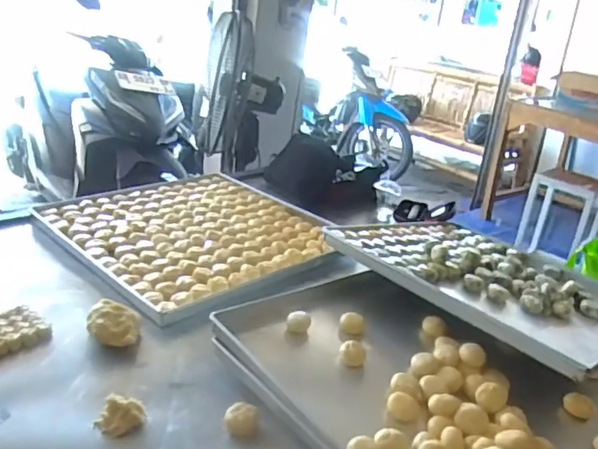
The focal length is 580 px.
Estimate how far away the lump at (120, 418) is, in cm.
71.0
